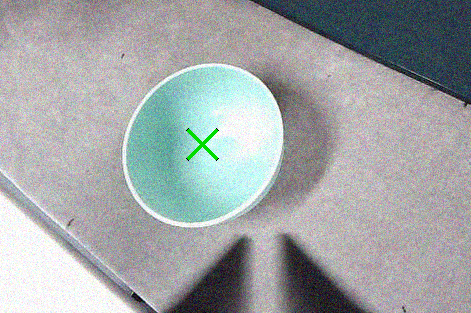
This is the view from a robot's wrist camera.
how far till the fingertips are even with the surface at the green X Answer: ~241 mm
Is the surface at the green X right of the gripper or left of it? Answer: left
